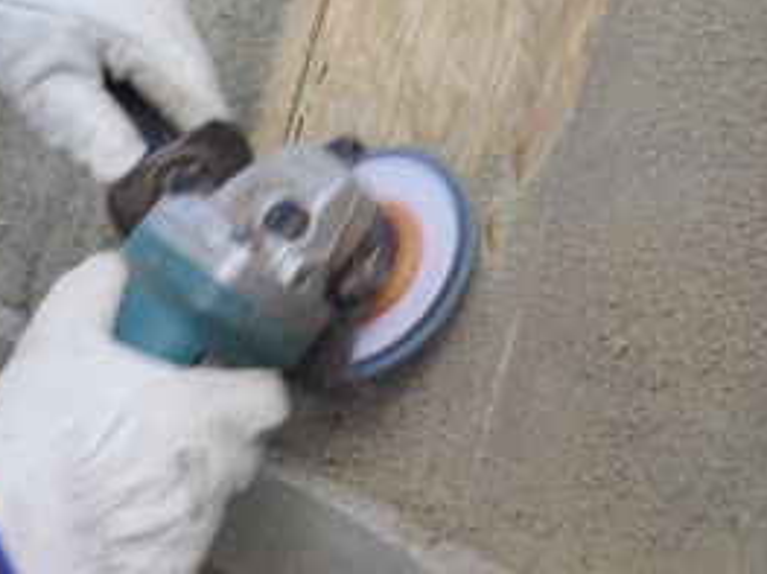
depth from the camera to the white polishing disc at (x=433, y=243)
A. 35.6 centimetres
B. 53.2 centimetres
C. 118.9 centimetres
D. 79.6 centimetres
C

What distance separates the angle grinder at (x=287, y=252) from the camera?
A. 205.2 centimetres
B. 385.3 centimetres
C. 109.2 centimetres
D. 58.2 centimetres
C

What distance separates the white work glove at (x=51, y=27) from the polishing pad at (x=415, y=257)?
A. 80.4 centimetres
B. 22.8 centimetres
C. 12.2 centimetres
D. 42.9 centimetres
B

